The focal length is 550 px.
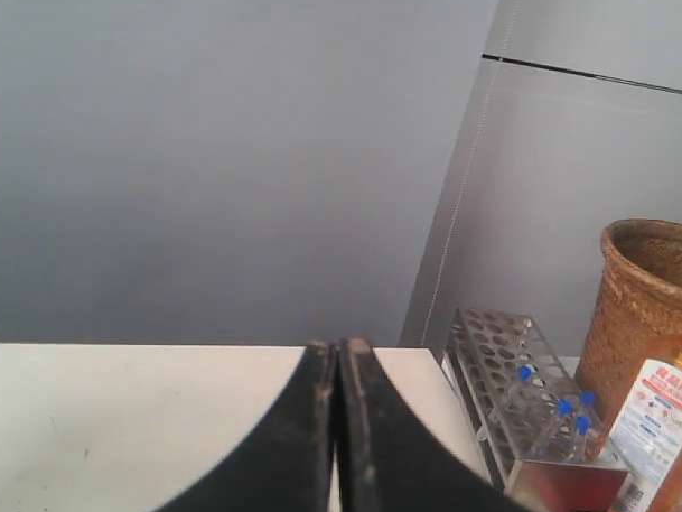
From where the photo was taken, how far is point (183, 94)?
871 millimetres

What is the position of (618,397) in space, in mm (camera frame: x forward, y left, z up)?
(609, -300, -152)

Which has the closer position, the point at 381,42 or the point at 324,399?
the point at 324,399

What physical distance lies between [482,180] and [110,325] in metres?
0.789

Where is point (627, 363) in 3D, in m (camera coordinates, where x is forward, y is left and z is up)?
(0.652, -0.333, -0.124)

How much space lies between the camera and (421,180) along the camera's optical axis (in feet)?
3.360

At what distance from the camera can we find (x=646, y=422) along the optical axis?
0.562 m

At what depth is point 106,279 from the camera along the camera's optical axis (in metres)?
0.997

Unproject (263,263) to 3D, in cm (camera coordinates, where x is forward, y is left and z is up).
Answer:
(104.4, 14.6, -1.5)

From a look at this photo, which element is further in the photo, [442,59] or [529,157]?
[529,157]

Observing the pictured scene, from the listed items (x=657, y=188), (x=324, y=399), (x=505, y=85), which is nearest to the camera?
(x=324, y=399)

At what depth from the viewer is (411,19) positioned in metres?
0.877

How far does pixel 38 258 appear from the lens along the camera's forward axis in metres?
0.954

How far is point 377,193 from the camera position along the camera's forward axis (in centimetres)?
101.9

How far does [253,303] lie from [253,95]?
0.400 m

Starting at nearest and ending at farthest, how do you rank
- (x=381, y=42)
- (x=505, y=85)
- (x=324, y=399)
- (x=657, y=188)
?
(x=324, y=399), (x=381, y=42), (x=505, y=85), (x=657, y=188)

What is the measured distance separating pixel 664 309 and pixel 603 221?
745 mm

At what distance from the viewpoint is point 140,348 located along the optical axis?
2.384 ft

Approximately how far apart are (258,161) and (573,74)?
25.82 inches

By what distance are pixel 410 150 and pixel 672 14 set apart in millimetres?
605

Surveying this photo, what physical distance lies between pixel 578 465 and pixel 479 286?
759mm

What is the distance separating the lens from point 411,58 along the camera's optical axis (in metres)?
0.909
